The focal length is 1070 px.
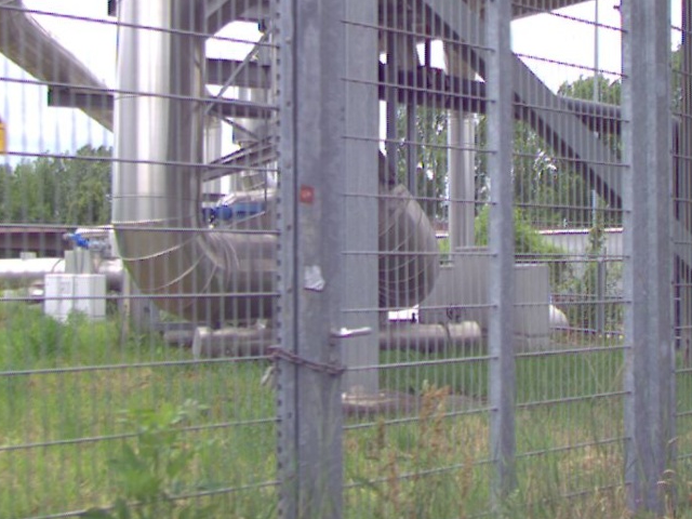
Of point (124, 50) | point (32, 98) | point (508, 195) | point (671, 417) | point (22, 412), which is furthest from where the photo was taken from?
point (22, 412)

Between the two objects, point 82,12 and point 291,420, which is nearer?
point 82,12

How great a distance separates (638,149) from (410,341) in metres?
8.18

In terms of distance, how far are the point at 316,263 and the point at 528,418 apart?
4276 mm

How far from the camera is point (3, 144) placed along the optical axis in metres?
3.02

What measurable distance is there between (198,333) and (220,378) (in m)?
2.52

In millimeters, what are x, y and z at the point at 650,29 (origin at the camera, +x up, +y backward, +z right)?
(1027, -4983, 1413)

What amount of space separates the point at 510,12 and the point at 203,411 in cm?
468

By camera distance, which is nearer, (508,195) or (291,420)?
(508,195)

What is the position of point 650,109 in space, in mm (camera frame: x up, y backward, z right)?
(667, -4973, 1410)

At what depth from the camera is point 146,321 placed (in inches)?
515

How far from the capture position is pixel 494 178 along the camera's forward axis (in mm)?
4275

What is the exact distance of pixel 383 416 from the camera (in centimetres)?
750

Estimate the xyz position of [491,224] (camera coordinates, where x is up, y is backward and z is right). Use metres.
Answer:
(0.14, -4.31, 0.59)

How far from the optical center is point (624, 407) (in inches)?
320

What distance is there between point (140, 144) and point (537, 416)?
16.4 feet

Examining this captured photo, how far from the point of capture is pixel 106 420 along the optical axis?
734 centimetres

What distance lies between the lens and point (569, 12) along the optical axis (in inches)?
183

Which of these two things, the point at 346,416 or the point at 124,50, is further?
the point at 346,416

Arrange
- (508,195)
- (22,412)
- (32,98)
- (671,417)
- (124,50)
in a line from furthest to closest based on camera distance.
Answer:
(22,412) → (671,417) → (508,195) → (124,50) → (32,98)

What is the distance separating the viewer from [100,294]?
3.15m

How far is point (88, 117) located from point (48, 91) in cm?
13

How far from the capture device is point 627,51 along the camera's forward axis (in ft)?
16.2
